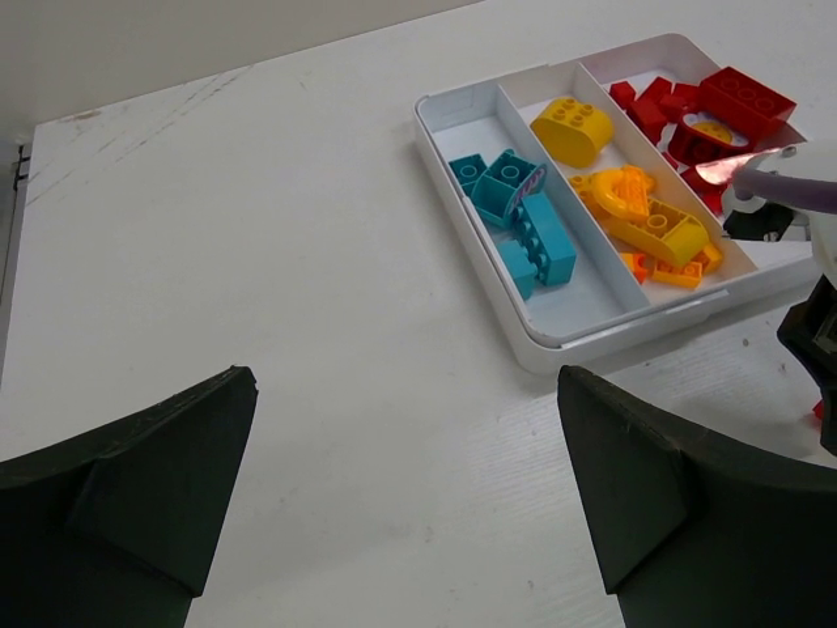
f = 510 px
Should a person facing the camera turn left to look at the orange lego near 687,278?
yes
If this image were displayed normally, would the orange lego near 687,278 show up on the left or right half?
right
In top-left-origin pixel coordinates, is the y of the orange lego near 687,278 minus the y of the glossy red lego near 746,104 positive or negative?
positive
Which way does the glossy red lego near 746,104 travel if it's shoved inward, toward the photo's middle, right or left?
left
